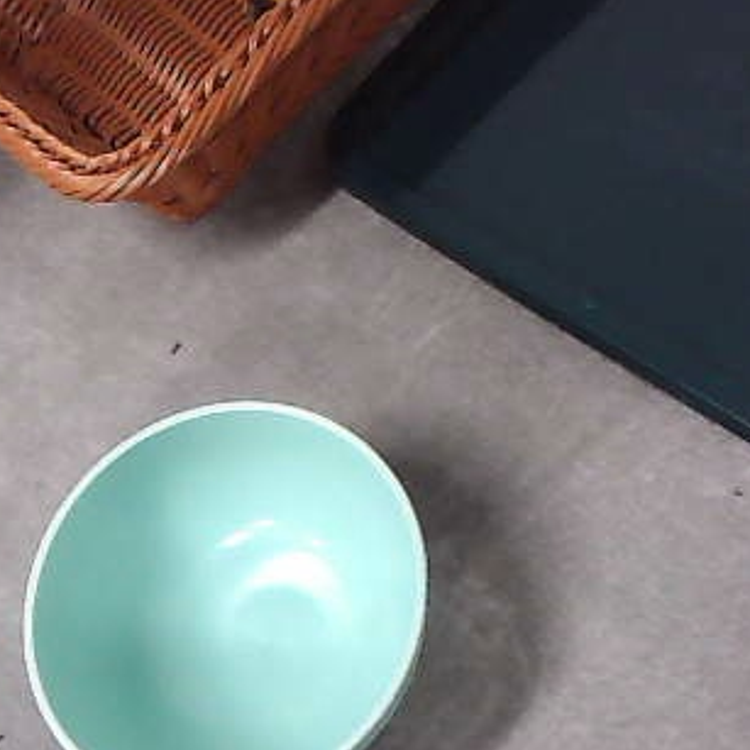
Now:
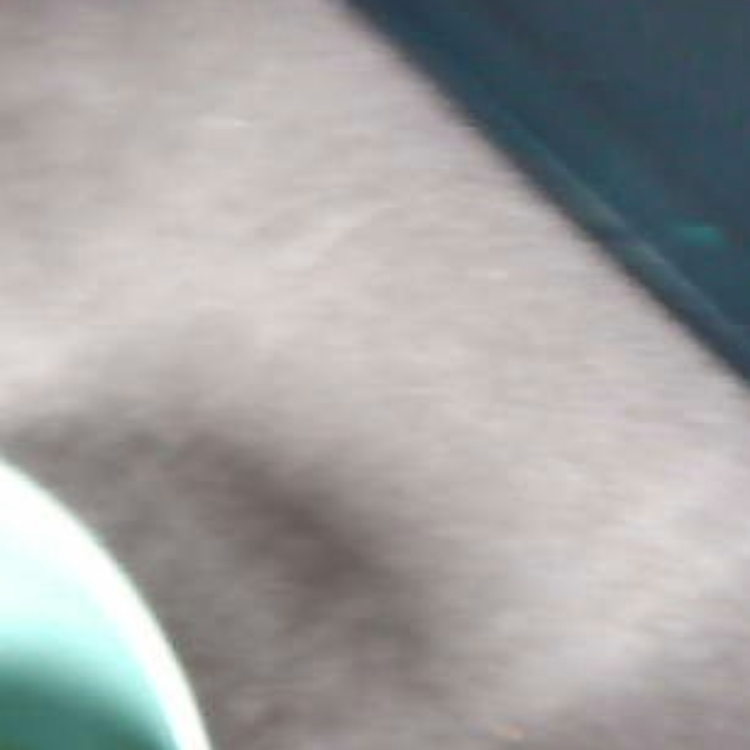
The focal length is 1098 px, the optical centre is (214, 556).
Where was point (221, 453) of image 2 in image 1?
[389, 425]
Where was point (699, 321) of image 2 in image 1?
[591, 339]
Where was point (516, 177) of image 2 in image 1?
[509, 300]
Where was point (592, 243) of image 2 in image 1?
[544, 320]
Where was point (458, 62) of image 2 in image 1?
[479, 260]
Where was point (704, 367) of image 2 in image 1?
[597, 359]
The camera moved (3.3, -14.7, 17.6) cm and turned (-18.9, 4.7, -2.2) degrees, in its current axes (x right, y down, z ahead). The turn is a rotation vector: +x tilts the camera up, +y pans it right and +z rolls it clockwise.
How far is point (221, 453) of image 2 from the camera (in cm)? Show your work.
In image 1: (389, 425)
Lens distortion: small
Corrected for the turn = (389, 425) rotated by (18.9, -4.7, 2.2) degrees = (322, 37)
Disparity in y = 37 − 453 = -416 px
Pixels from centre = 37 − 556 = -519 px
Depth = (focal length × move down − pixels from centre × move ahead) / disparity = (1098 × (-14.7) − (-519) × 17.6) / (-416) = (-16140.6 − (-9134.4)) / (-416) = -7006.2 / (-416) = 16.8 cm
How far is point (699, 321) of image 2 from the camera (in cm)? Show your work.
In image 1: (591, 339)
Lens distortion: small
Corrected for the turn = (591, 339) rotated by (18.9, -4.7, 2.2) degrees = (550, -52)
Disparity in y = -52 − 321 = -373 px
Pixels from centre = -52 − 556 = -608 px
Depth = (focal length × move down − pixels from centre × move ahead) / disparity = (1098 × (-14.7) − (-608) × 17.6) / (-373) = (-16140.6 − (-10700.8)) / (-373) = -5439.8 / (-373) = 14.6 cm
